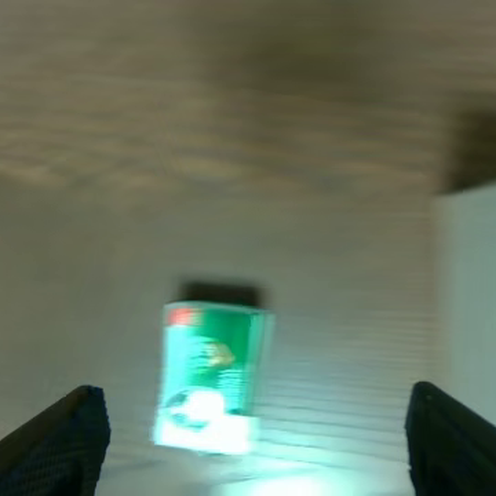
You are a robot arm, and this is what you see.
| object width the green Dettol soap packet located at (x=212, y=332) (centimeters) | 5.5 |
